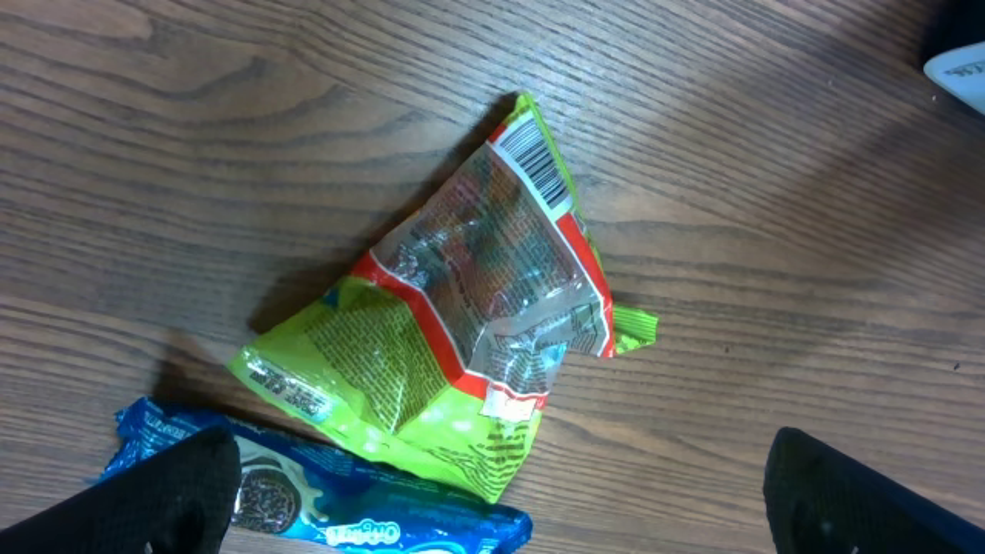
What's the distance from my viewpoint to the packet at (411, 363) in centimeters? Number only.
20.1
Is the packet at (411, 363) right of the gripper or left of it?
left
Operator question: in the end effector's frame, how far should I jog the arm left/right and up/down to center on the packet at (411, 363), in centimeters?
left 3.3; down 4.7
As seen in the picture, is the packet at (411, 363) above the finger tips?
yes
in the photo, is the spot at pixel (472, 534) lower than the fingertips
yes
